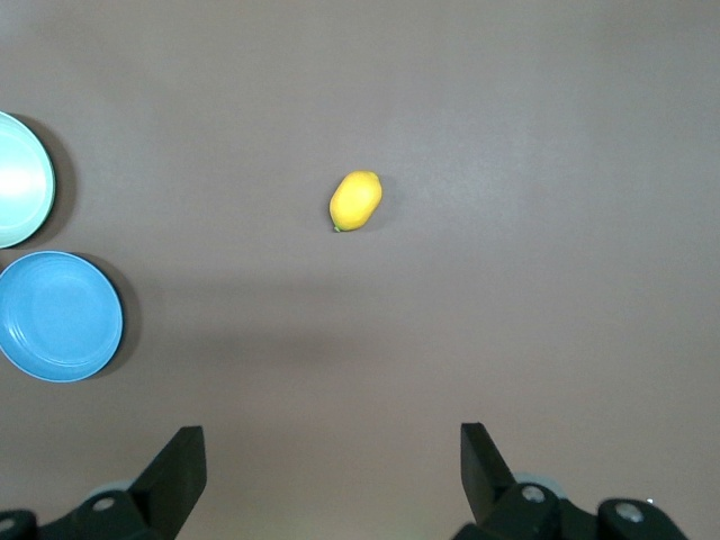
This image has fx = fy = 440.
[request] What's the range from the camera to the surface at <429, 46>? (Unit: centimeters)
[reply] around 59.7 cm
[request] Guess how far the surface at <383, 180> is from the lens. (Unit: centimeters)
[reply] around 62.2 cm
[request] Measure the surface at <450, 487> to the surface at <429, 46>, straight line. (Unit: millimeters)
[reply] around 653 mm
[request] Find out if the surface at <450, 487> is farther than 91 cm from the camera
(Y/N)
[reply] N
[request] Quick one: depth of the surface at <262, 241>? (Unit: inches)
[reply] around 25.2 in
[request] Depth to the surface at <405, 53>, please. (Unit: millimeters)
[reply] around 600 mm
